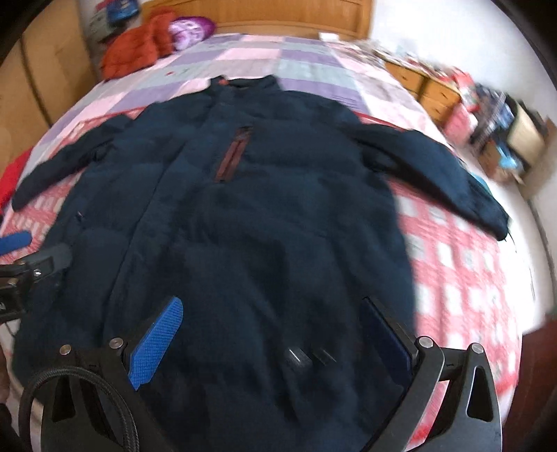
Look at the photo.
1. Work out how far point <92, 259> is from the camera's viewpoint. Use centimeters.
I'd say 19.0 centimetres.
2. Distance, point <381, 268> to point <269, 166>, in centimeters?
The distance is about 20.4 centimetres.
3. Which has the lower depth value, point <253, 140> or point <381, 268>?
Point <381, 268> is nearer.
